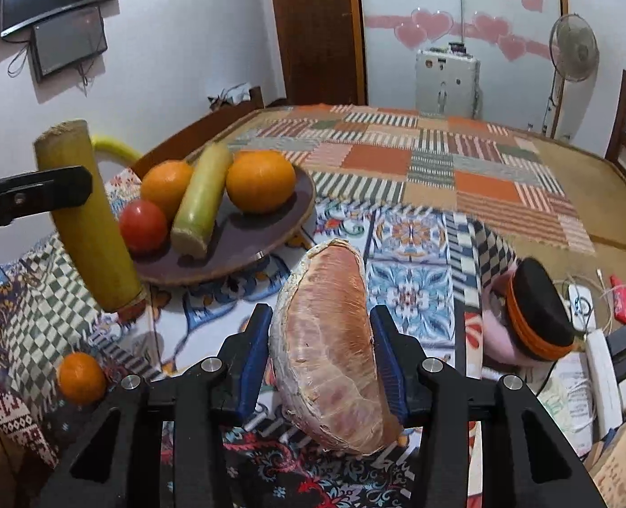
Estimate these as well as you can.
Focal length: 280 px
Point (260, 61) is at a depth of two hundred fourteen centimetres.
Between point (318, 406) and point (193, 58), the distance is two hundred nine centimetres.
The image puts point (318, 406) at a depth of eight centimetres.
